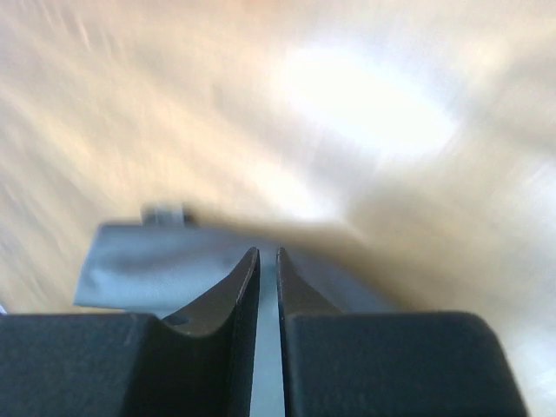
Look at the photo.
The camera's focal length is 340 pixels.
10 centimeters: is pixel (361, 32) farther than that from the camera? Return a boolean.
True
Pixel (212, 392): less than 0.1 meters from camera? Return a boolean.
True
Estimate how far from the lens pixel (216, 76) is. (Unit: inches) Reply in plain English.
Pixel (216, 76) sits 8.3 inches from the camera.
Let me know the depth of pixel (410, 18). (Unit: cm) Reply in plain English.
The distance between the lens and pixel (410, 18) is 15.2 centimeters.
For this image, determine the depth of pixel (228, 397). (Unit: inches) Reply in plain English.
Pixel (228, 397) appears at a camera distance of 2.9 inches.
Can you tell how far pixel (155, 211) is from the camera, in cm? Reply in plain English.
Pixel (155, 211) sits 25.7 centimeters from the camera.
